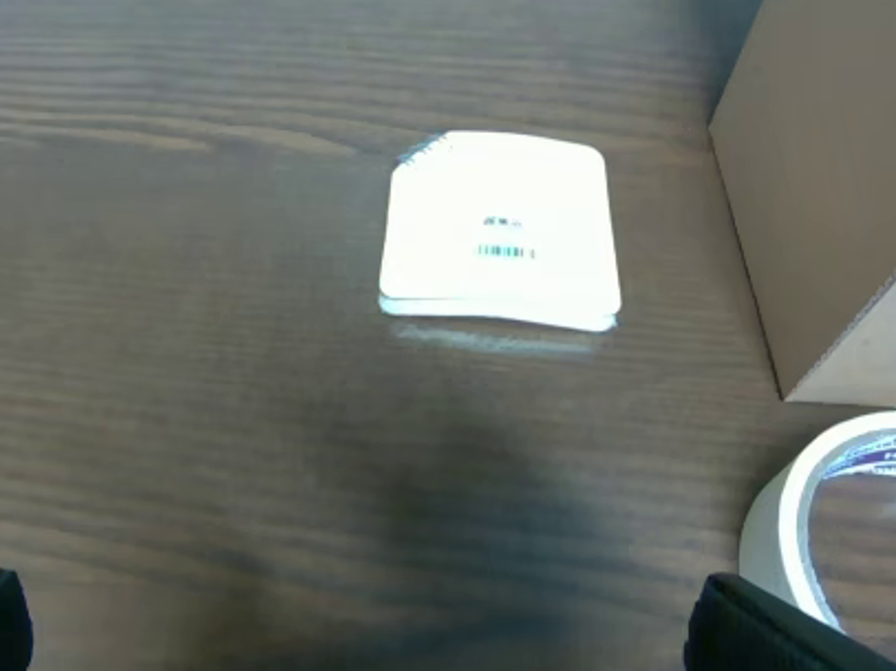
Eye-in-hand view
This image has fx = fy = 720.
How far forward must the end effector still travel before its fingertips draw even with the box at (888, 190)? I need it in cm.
Something like 10.6 centimetres.
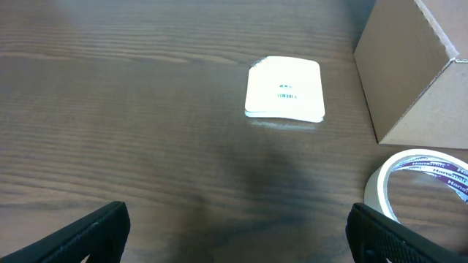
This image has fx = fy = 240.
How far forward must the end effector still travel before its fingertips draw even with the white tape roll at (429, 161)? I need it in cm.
Something like 9.1 centimetres.
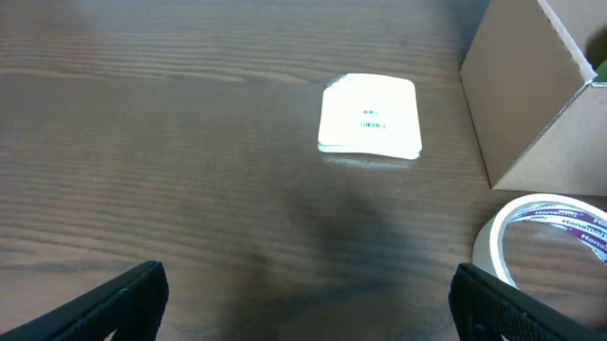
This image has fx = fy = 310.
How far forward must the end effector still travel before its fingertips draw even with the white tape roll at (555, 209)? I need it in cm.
Something like 9.1 centimetres.
